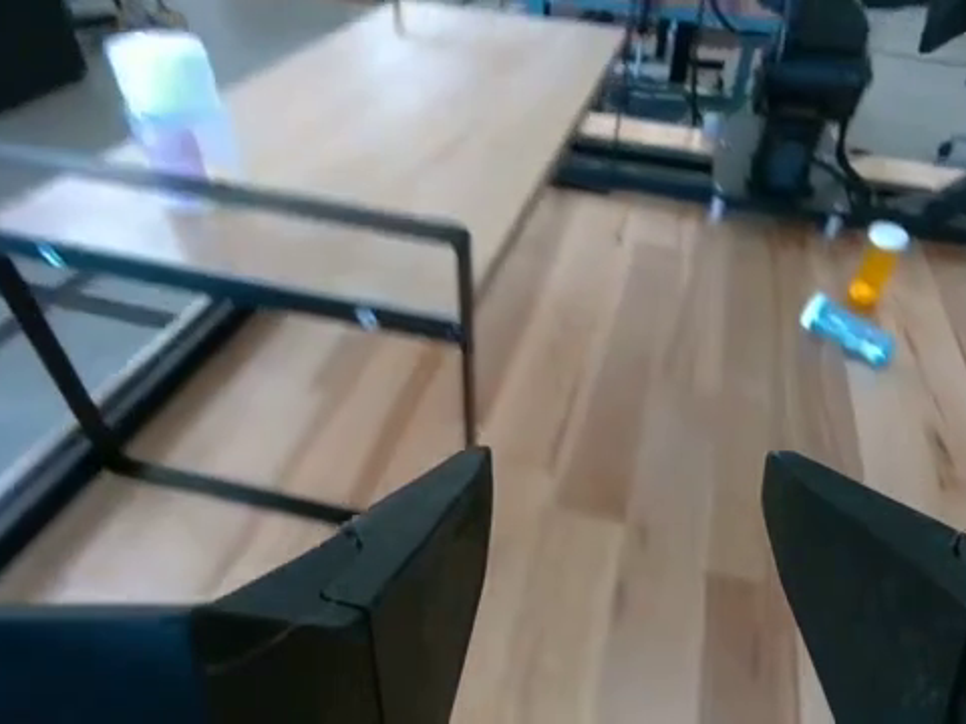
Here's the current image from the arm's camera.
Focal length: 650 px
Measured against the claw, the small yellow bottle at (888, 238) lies right.
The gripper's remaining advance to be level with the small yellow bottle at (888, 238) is 38.4 centimeters.
